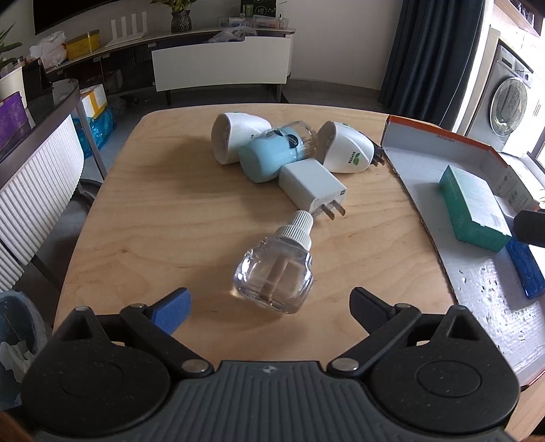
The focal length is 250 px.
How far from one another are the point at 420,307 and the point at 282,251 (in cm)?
11.6

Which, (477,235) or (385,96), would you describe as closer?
(477,235)

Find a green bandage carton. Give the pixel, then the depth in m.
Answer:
[473, 207], 0.195 m

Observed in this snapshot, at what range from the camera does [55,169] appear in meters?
0.354

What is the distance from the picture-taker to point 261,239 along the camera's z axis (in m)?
0.197

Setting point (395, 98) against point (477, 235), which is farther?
point (395, 98)

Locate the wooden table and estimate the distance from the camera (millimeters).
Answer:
(153,221), 202 millimeters

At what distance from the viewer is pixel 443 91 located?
85.7 cm

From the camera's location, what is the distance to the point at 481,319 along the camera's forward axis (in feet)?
0.500

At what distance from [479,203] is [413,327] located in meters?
0.219

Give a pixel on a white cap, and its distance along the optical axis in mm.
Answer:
(295, 231), 168 mm

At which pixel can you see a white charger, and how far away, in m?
[312,185], 0.202 m

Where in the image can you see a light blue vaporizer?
(269, 156)

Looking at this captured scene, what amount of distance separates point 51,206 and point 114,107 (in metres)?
1.039

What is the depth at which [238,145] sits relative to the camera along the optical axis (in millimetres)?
229

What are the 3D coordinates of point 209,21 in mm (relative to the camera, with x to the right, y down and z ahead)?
(-320, -1121, 977)

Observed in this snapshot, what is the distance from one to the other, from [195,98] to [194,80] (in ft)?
1.142

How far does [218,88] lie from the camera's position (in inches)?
51.75

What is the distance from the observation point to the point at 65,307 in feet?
0.471

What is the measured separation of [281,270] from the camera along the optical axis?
154mm

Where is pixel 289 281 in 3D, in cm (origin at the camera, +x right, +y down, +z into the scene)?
(1.2, 2.9, 15.0)

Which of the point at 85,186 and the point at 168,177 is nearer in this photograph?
the point at 168,177
